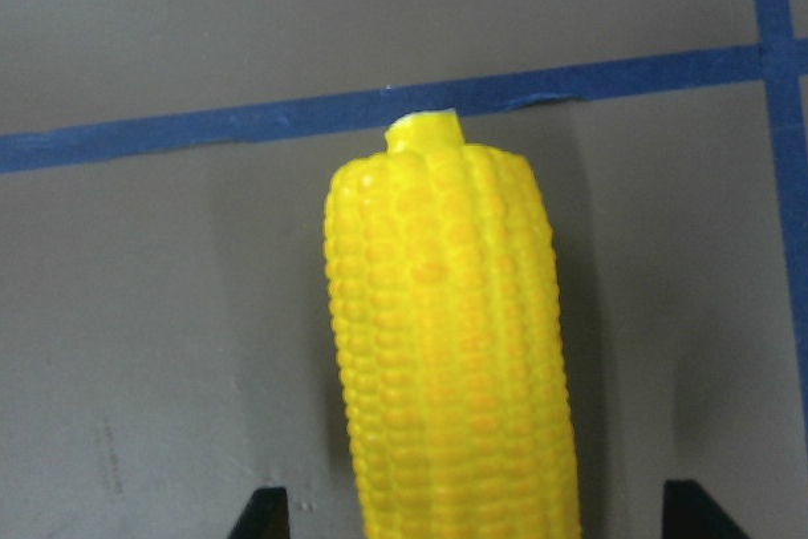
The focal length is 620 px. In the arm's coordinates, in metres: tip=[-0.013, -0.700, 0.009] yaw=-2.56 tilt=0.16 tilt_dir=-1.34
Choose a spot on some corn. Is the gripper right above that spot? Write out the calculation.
Corn: at (442, 262)
Where the gripper would land: (471, 499)
Error right in the image ≈ -0.009 m
Error up in the image ≈ 0.059 m
Image right, in the arm's axes = (cos(yaw), sin(yaw)) = (cos(-2.56), sin(-2.56)) = (-0.836, -0.549)
Image up, in the arm's axes = (-sin(yaw), cos(yaw)) = (0.549, -0.836)
Move = error right · image right + error up · image up = -0.009 · (-0.836, -0.549) + 0.059 · (0.549, -0.836) = (0.040, -0.044) m
Target = tip + move = (-0.013, -0.700) + (0.040, -0.044) = (0.027, -0.744) m
Length of the move = √(0.040² + (-0.044)²) = 0.059 m
Lined up (within 0.02 m)? 0.059 ≥ 0.02, so no
